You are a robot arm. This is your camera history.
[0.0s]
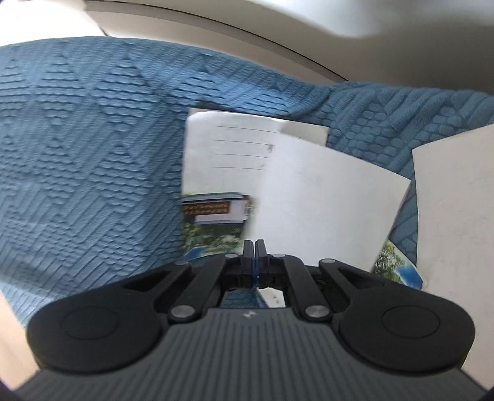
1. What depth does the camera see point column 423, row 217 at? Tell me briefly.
I'd say 5.3 inches.
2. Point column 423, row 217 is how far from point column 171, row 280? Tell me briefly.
They're about 6.7 inches apart.
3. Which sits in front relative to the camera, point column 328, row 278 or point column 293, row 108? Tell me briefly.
That's point column 328, row 278.
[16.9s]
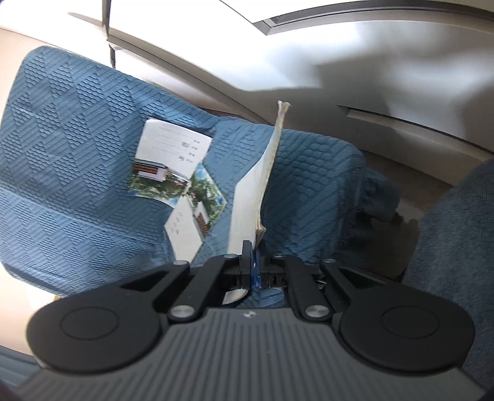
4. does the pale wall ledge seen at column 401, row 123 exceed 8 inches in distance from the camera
Yes.
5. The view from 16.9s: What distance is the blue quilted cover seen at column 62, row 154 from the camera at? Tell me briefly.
The blue quilted cover seen at column 62, row 154 sits about 12.4 inches away.
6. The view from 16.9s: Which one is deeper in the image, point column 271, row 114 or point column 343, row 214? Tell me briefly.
Point column 271, row 114 is more distant.
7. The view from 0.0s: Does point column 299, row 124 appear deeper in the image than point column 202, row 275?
Yes.
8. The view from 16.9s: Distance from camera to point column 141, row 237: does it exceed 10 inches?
Yes.
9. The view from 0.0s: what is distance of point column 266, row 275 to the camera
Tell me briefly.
Estimated at 3.5 inches.
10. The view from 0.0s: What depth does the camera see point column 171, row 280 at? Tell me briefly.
Somewhere near 2.8 inches.
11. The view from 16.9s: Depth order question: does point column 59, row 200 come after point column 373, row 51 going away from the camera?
Yes.
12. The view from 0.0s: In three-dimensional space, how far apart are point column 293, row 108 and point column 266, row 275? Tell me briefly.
My estimate is 6.4 inches.
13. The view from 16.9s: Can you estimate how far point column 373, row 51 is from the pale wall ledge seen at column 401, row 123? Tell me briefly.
Somewhere around 5.9 inches.
